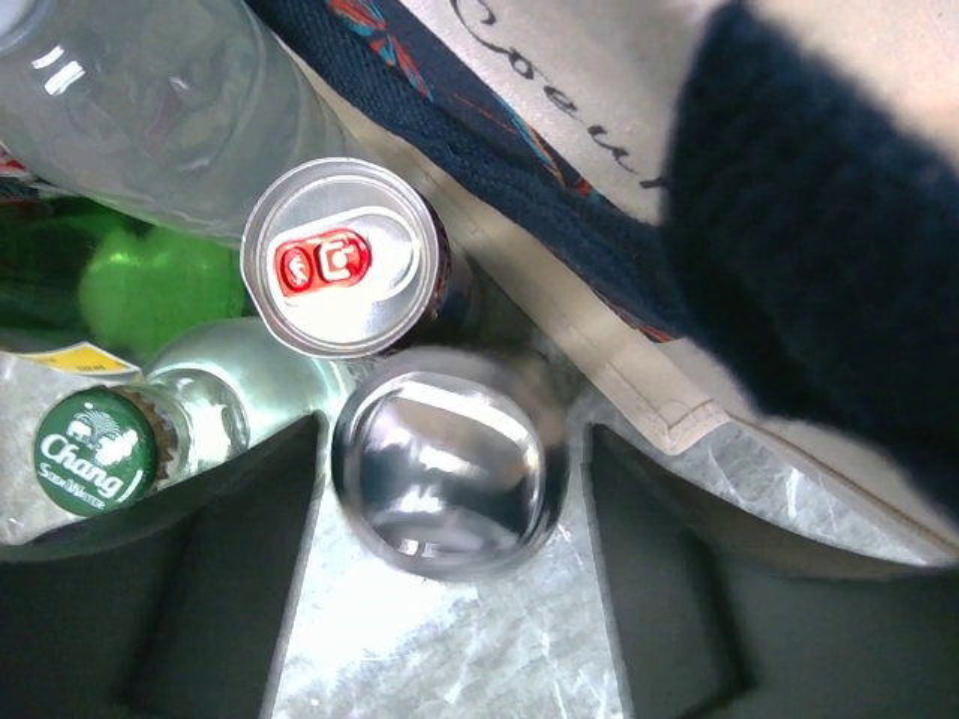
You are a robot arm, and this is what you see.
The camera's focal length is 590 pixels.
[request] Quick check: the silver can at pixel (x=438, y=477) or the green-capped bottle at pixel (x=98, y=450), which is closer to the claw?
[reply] silver can
